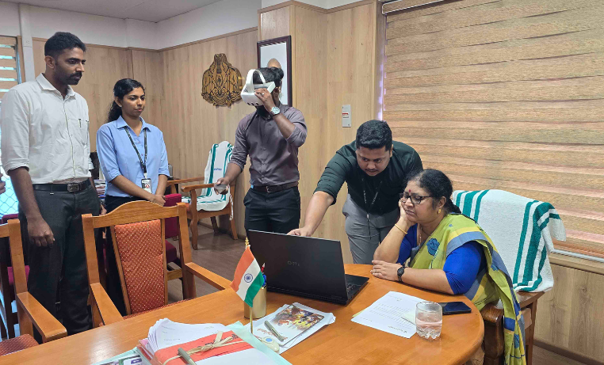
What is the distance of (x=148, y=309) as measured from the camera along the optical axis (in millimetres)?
1951

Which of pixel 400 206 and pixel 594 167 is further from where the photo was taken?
pixel 594 167

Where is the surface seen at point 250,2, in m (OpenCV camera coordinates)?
(-0.55, -1.91, 4.45)

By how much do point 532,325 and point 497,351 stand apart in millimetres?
534

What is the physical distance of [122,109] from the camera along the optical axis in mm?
2701

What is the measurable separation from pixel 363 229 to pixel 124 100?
1696 mm

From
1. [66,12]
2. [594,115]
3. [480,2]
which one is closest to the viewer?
[594,115]

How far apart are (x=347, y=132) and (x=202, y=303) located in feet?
7.64

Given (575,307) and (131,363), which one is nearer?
(131,363)

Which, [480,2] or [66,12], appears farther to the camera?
[66,12]

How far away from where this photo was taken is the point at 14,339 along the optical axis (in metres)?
1.61

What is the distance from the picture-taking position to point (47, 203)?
227 centimetres

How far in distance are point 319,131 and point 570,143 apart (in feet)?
6.20

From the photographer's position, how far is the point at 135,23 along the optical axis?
225 inches

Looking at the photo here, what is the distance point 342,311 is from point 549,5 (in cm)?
217

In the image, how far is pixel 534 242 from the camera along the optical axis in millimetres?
1946

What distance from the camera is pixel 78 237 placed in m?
2.40

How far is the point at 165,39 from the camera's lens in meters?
5.78

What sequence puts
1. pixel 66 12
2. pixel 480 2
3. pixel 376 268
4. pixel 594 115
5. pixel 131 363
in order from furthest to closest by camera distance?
1. pixel 66 12
2. pixel 480 2
3. pixel 594 115
4. pixel 376 268
5. pixel 131 363

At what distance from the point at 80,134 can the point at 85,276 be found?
0.84m

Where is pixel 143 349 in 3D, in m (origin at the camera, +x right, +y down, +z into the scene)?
(-0.42, 0.44, 1.09)

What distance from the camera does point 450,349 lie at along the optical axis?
1.14 meters

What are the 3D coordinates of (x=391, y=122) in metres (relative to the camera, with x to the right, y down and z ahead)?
(0.71, -0.48, 3.34)
